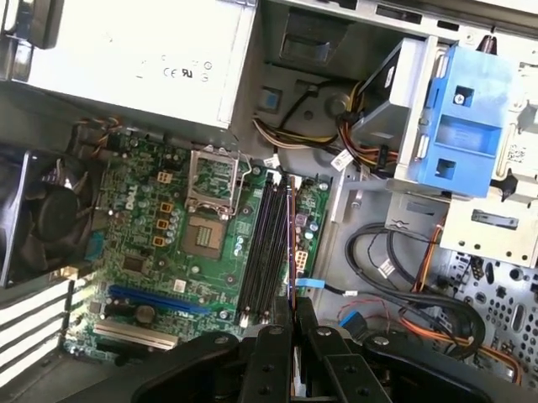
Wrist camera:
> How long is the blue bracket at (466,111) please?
8.2 cm.
